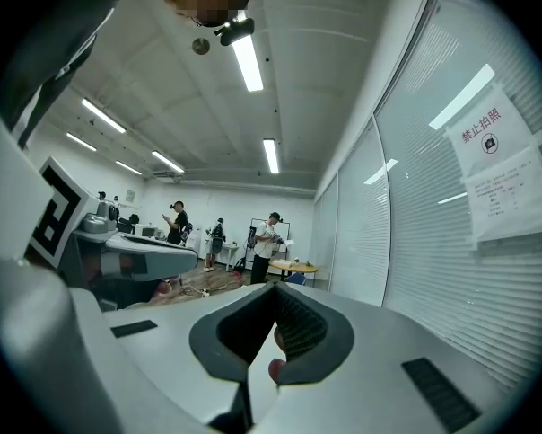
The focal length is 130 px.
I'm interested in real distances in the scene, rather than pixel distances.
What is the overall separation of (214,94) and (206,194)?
361.1 cm

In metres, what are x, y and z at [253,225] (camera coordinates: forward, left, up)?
(4.224, 0.550, -0.255)

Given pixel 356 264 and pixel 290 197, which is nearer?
pixel 356 264

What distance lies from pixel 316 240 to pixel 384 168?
247.9 centimetres

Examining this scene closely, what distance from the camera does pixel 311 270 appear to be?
2277 mm

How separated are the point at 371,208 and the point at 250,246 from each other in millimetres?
2328

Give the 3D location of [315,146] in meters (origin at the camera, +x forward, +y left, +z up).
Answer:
(3.151, -1.137, 1.832)

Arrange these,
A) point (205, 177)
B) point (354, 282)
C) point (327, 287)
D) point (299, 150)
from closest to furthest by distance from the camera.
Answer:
1. point (354, 282)
2. point (327, 287)
3. point (299, 150)
4. point (205, 177)

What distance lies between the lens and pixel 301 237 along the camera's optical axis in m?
4.034

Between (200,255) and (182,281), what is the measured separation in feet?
7.368

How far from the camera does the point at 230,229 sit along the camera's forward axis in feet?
14.923

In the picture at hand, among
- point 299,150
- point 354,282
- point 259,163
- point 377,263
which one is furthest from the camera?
point 259,163

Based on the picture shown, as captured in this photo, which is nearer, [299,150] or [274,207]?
[299,150]

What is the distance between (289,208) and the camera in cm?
432.4

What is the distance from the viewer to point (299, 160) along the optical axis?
3.905 metres

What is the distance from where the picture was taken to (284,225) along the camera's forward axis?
13.317 ft

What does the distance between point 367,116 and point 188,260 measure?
1688 millimetres

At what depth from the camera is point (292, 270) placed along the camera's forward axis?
2.148m

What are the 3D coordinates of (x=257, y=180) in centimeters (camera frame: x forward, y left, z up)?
(463.8, 45.9, 128.9)

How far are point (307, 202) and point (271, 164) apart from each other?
187.0cm

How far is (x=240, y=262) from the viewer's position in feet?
13.247

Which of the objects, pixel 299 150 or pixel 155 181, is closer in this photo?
pixel 299 150

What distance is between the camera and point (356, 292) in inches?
38.13
